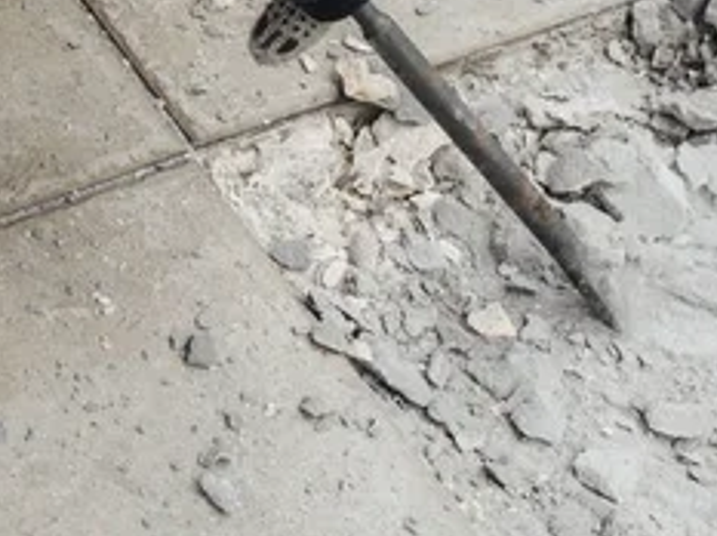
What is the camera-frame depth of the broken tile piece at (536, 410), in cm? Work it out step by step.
Opposite edges: (536, 382), (536, 443)
Real size across the line of sight ≈ 6.4 cm
Size in pixels = 443 − 382 = 61 px
Focal length ≈ 2530 px
Depth = focal length × real size / size in pixels = 2530 × 6.4 / 61 = 265.4 cm
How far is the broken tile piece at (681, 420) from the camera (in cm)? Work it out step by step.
Opposite edges: (641, 417), (712, 426)
Real size across the line of sight ≈ 7.5 cm
Size in pixels = √((712 − 641)² + (426 − 417)²) = 72 px
Depth = focal length × real size / size in pixels = 2530 × 7.5 / 72 = 263.5 cm
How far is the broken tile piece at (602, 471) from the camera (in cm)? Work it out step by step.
Opposite edges: (573, 473), (641, 473)
Real size across the line of sight ≈ 7.0 cm
Size in pixels = 641 − 573 = 68 px
Depth = focal length × real size / size in pixels = 2530 × 7.0 / 68 = 260.4 cm
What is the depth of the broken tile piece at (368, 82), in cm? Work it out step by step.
Opposite edges: (336, 78), (401, 95)
Real size across the line of sight ≈ 8.0 cm
Size in pixels = √((401 − 336)² + (95 − 78)²) = 67 px
Depth = focal length × real size / size in pixels = 2530 × 8.0 / 67 = 302.1 cm
